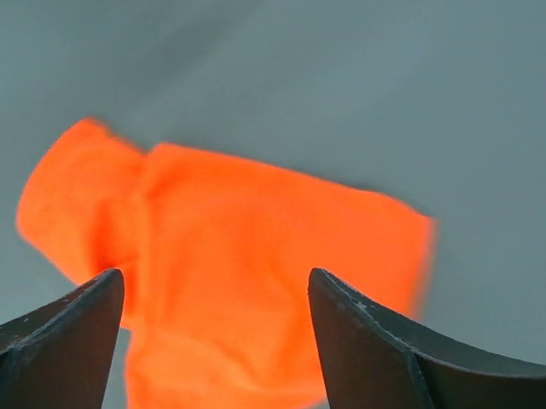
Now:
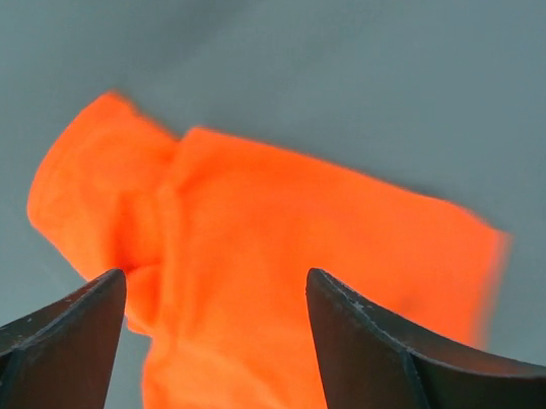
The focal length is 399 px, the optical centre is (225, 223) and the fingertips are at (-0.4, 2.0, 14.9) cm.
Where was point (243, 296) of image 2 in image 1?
[209, 285]
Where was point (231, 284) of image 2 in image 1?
[198, 275]
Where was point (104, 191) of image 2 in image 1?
[83, 200]
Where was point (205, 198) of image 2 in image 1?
[171, 201]
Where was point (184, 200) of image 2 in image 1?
[152, 204]
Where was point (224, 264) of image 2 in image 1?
[190, 257]
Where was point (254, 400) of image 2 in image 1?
[227, 382]
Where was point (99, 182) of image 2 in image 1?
[79, 193]
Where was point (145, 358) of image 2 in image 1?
[127, 350]
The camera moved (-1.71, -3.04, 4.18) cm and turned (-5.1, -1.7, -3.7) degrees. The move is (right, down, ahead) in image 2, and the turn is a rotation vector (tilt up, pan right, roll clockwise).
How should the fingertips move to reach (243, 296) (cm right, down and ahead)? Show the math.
In image 1: (209, 285)
Lens distortion: small
With the camera's turn undone = (209, 285) rotated by (5.1, 1.7, 3.7) degrees = (218, 248)
Parallax in y = 248 - 296 = -48 px
Pixels from centre = 248 - 223 = 25 px
Depth = (focal length × move down - pixels from centre × move ahead) / parallax = (399 × (-3.04) - 25 × 4.18) / (-48) = (-1212.96 - 104.5) / (-48) = -1317.46 / (-48) = 27.4 cm
Right of the camera = (x - centre x) × depth / focal length = (243 - 225) × 27.4 / 399 = 1.2 cm
Down from the camera = (y - centre y) × depth / focal length = (296 - 223) × 27.4 / 399 = 5.0 cm
From the fingertips = (right, down, depth) - fingertips = (1.2, 5.0, 27.4) - (-0.4, 2.0, 14.9) = (1.6, 3.0, 12.5) cm
Between the fingers? no
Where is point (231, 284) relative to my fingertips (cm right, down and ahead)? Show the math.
In image 1: (198, 275)
Lens distortion: small
With the camera's turn undone = (198, 275) rotated by (5.1, 1.7, 3.7) degrees = (208, 238)
Parallax in y = 238 - 284 = -46 px
Pixels from centre = 238 - 223 = 15 px
Depth = (focal length × move down - pixels from centre × move ahead) / parallax = (399 × (-3.04) - 15 × 4.18) / (-46) = (-1212.96 - 62.7) / (-46) = -1275.66 / (-46) = 27.7 cm
Right of the camera = (x - centre x) × depth / focal length = (231 - 225) × 27.7 / 399 = 0.4 cm
Down from the camera = (y - centre y) × depth / focal length = (284 - 223) × 27.7 / 399 = 4.2 cm
From the fingertips = (right, down, depth) - fingertips = (0.4, 4.2, 27.7) - (-0.4, 2.0, 14.9) = (0.8, 2.2, 12.8) cm
Between the fingers? no
